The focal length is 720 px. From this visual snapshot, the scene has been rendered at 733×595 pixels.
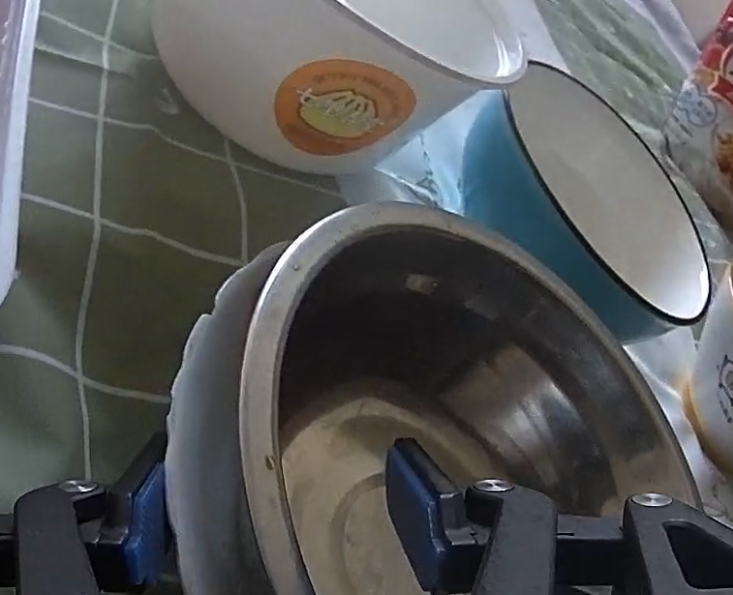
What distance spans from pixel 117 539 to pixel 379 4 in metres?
0.29

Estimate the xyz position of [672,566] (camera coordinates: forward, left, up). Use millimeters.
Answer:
(78, -37, -32)

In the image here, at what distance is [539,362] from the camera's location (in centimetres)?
21.4

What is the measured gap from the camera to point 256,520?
0.341 feet

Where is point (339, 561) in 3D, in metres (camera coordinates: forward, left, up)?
(0.165, 0.005, -0.063)

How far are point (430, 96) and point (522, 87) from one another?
101mm

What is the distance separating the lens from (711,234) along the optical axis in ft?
1.96

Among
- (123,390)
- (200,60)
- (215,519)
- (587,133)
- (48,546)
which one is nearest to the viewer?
(48,546)

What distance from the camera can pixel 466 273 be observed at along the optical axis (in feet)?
0.66

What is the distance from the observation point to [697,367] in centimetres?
38.7

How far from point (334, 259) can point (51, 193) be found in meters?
0.09

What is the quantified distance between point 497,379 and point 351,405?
0.05 m

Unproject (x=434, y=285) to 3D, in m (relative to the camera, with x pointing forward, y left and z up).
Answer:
(0.199, -0.019, 0.003)

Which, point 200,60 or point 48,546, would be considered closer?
point 48,546

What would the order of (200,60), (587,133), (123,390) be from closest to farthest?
1. (123,390)
2. (200,60)
3. (587,133)

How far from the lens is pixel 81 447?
6.20 inches

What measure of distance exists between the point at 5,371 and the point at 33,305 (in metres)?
0.02

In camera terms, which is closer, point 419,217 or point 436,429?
point 419,217

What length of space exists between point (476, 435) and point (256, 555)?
0.12 metres

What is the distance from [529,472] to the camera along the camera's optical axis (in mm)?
216

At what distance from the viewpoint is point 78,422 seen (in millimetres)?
160

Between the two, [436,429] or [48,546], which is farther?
[436,429]

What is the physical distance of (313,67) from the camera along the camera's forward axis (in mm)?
218
